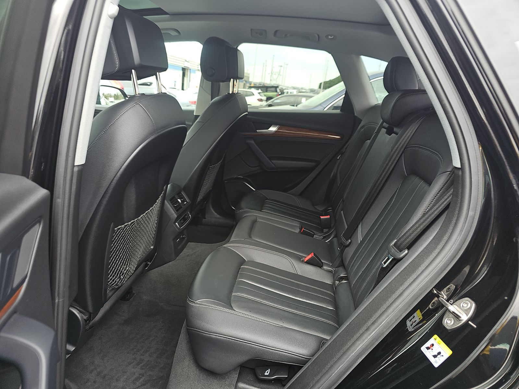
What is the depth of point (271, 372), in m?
1.02
